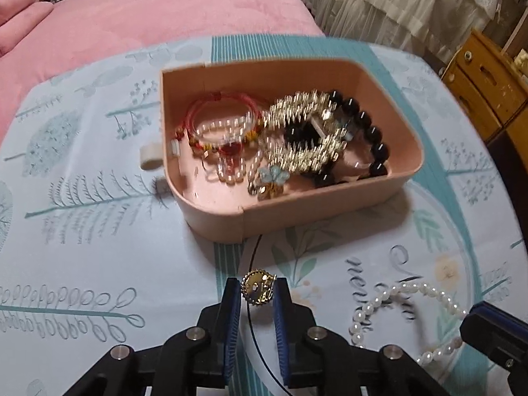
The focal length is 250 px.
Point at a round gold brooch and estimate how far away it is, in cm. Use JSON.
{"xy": [257, 288], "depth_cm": 13.0}
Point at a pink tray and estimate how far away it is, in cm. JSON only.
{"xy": [350, 206], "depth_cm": 16.5}
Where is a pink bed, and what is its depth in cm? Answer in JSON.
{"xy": [121, 21], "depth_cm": 54.1}
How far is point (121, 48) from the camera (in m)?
0.463
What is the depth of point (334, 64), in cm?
18.9
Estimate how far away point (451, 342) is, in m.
0.140
